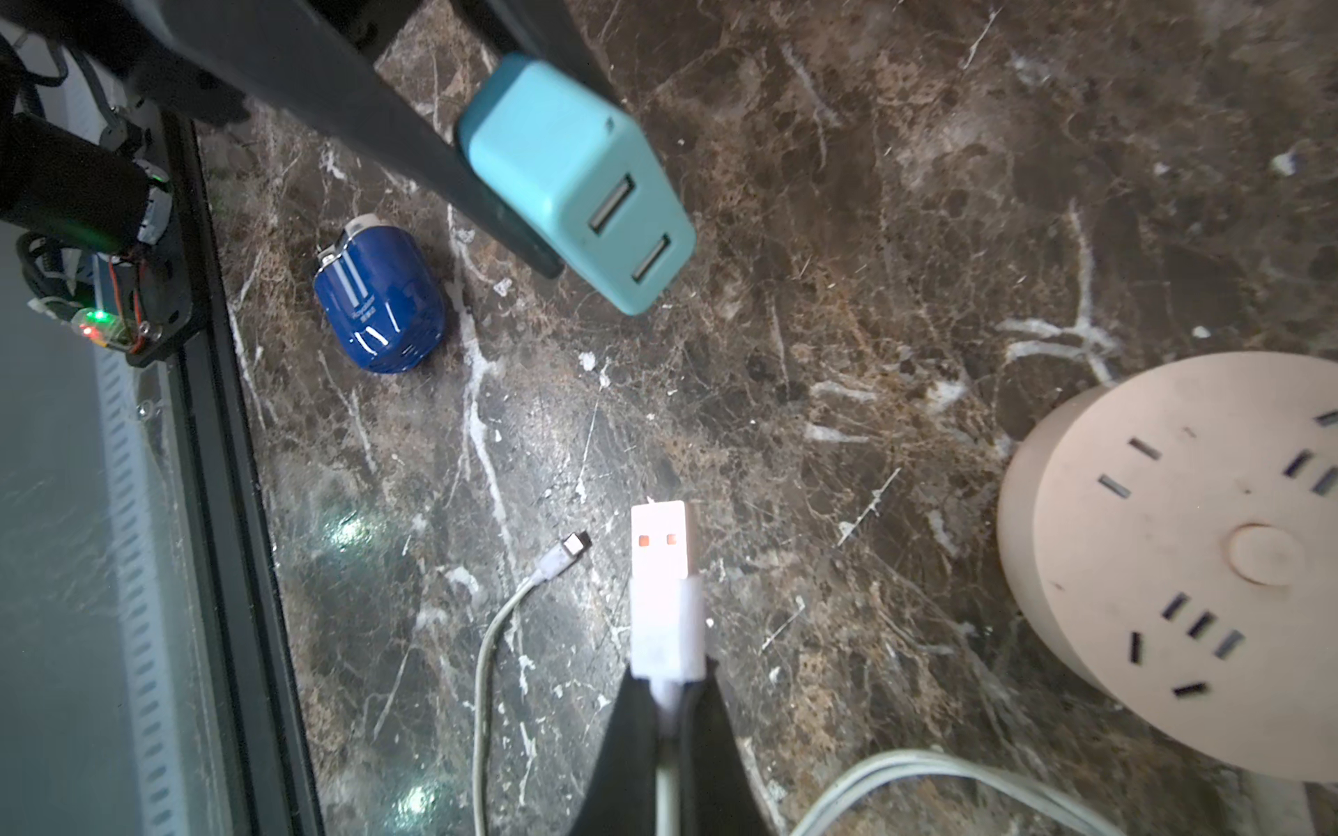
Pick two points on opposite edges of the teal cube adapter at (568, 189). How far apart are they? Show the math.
Real span ≈ 2.6 cm
Edges: (533, 226), (635, 123)
Apparent span = √((635 − 533)² + (226 − 123)²) = 145 px
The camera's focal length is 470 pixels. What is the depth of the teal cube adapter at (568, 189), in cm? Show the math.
Depth = focal length × real span / apparent span = 470 × 2.6 / 145 = 8.4 cm
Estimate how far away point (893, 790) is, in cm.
16.2
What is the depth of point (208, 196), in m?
0.33
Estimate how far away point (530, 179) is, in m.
0.09
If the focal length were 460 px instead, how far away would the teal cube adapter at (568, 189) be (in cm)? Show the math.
Depth = focal length × real span / apparent span = 460 × 2.6 / 145 = 8.2 cm
